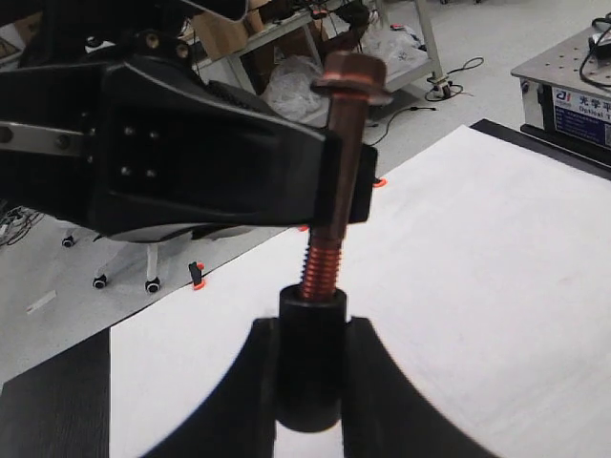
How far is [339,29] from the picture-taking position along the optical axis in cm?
228.6

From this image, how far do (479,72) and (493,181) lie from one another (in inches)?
75.56

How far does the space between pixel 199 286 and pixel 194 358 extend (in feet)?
0.413

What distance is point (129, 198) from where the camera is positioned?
123mm

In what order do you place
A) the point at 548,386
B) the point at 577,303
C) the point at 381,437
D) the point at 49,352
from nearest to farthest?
the point at 381,437
the point at 548,386
the point at 577,303
the point at 49,352

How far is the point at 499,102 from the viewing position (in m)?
1.998

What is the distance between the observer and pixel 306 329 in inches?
4.20

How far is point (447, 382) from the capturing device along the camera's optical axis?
1.301ft

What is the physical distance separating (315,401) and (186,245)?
217.2cm

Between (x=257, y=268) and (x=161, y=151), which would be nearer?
(x=161, y=151)

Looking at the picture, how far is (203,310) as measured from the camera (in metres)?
0.597

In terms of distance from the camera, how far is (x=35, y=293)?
94.94 inches

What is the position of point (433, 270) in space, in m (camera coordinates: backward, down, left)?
(-0.501, 0.066, -0.130)

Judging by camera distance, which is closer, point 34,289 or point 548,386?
point 548,386

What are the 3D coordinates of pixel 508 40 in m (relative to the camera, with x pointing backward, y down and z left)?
(-2.460, -0.876, -1.022)

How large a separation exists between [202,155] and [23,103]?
0.053 metres

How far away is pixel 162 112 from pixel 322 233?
5.0 centimetres

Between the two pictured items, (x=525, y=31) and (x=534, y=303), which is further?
(x=525, y=31)

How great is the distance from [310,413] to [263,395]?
0.098 ft

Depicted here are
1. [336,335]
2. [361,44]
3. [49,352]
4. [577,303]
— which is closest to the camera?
[336,335]

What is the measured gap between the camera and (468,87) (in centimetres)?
222.1

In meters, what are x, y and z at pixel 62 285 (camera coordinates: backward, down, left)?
(-2.362, 0.383, 1.243)

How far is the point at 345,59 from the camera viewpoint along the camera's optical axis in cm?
10.1
